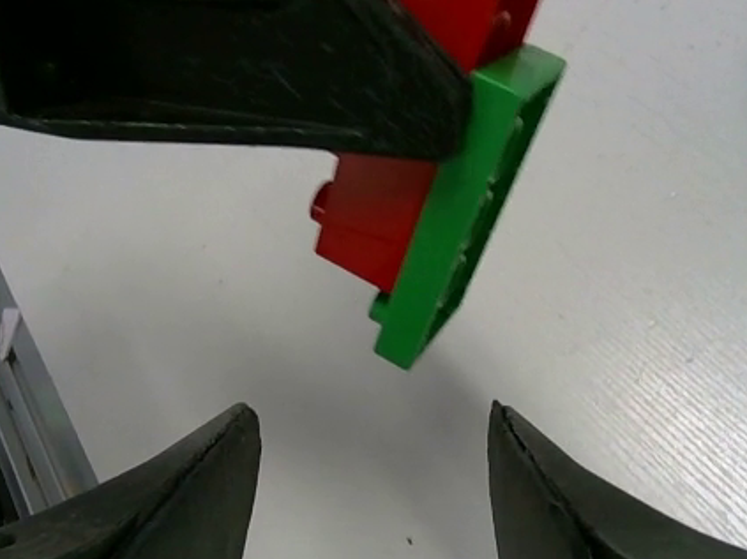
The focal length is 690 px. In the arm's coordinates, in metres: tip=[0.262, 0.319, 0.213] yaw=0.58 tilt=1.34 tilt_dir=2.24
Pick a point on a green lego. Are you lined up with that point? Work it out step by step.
Green lego: pixel (513, 89)
Spot straight below the gripper: (535, 551)
Gap right in the picture: about 0.043 m (measured in the arm's xy plane; from this camera angle, the point appears left of the landing spot)
Gap up in the picture: about 0.038 m
Picture right, in the arm's axes = (cos(yaw), sin(yaw)) = (cos(0.58), sin(0.58)) = (0.836, 0.548)
Picture up, in the arm's axes = (-sin(yaw), cos(yaw)) = (-0.548, 0.836)
Move = gap right * picture right + gap up * picture up = 0.043 * (0.836, 0.548) + 0.038 * (-0.548, 0.836) = (0.015, 0.055) m
New position = tip + move = (0.262, 0.319) + (0.015, 0.055) = (0.277, 0.374) m
Distance to move = sqrt(0.015^2 + 0.055^2) = 0.057 m
Lined up (within 0.02 m)? 0.057 >= 0.02, so no
